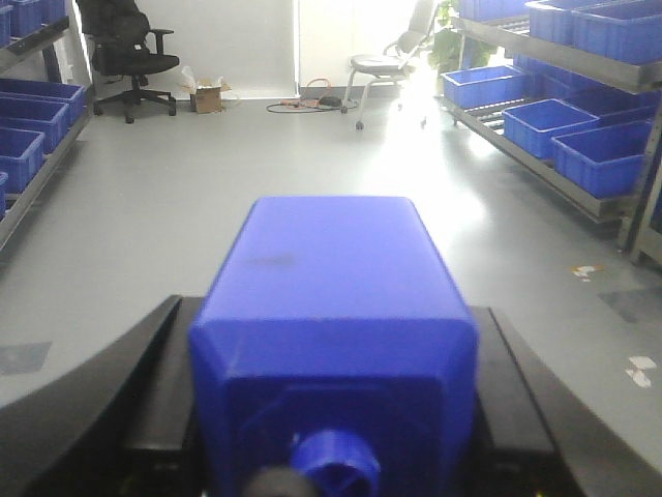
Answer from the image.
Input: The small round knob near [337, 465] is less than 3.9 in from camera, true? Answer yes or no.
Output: Yes
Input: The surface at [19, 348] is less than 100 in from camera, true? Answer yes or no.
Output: Yes
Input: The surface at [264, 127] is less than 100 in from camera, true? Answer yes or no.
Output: No
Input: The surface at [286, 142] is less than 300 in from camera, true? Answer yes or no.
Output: Yes
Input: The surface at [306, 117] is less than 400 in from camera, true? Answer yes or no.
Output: Yes
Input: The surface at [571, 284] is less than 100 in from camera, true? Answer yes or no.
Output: Yes
